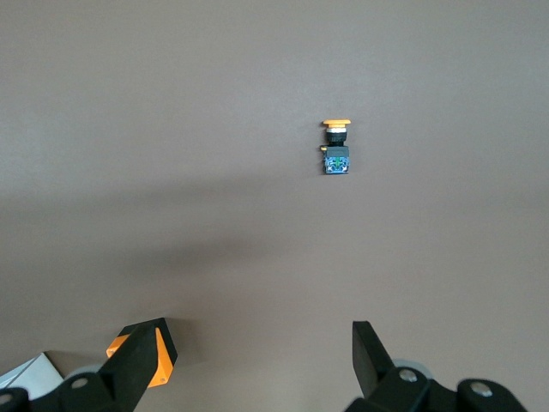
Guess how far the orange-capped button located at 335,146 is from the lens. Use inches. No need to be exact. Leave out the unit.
19
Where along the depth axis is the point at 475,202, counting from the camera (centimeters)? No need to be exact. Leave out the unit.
52
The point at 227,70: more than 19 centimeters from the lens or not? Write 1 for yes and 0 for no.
1
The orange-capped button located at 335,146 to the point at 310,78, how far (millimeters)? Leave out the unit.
104
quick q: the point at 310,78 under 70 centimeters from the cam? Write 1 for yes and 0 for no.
1
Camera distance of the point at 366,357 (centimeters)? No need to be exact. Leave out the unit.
12
